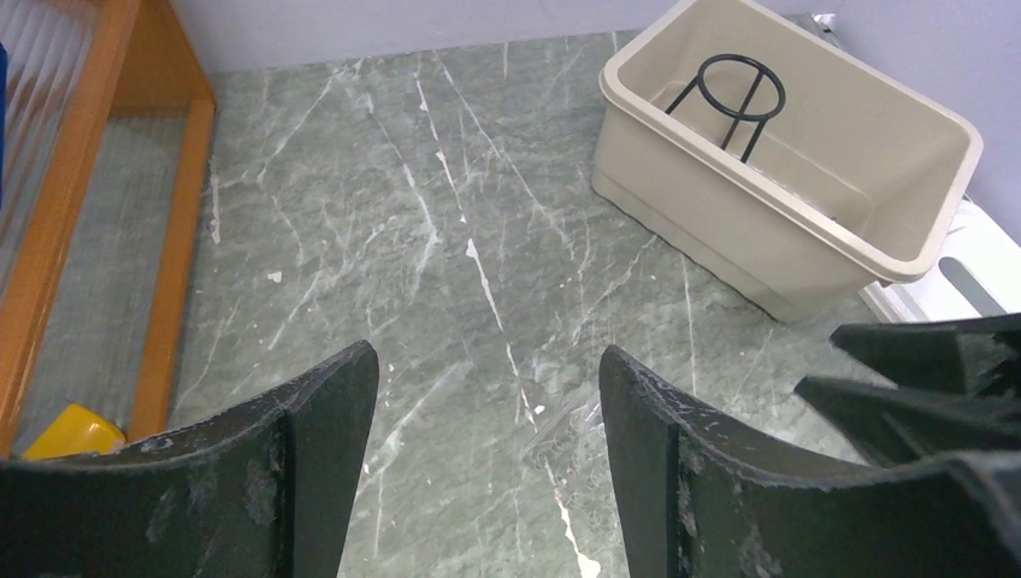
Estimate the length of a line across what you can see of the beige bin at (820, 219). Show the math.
True size ≈ 28.5 cm
Edge pixels: (602, 71), (936, 254)
Size in the image = sqrt((936 - 602)^2 + (254 - 71)^2) = 381 px
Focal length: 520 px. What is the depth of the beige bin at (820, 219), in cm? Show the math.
Distance from the camera = focal length * true size / size in the image = 520 * 28.5 / 381 = 38.9 cm
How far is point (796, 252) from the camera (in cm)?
41.5
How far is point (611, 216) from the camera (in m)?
0.539
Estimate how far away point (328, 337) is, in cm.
44.1
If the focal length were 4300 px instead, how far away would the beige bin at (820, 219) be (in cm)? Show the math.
Distance from the camera = focal length * true size / size in the image = 4300 * 28.5 / 381 = 321.7 cm
